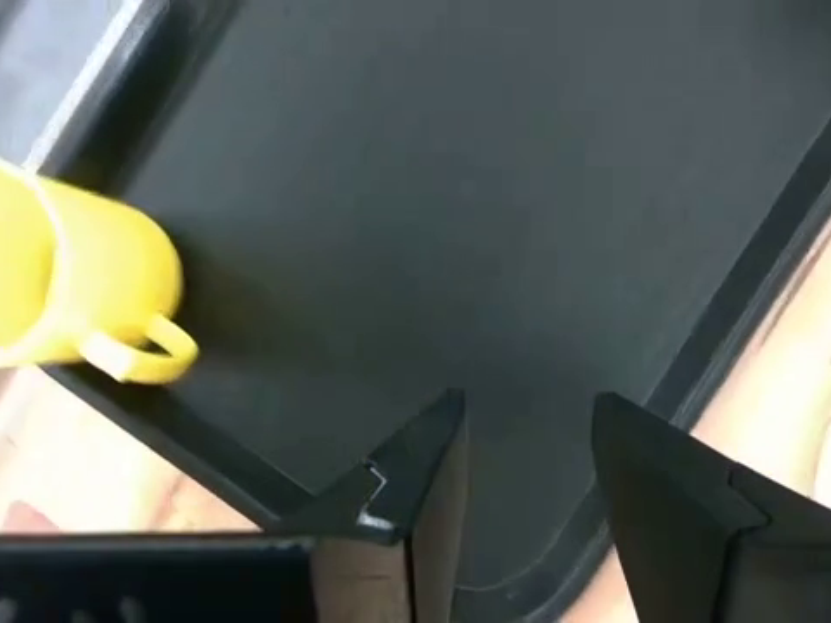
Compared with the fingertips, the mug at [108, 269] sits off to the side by 18.0cm to the left.
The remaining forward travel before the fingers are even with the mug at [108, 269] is 14.9cm.
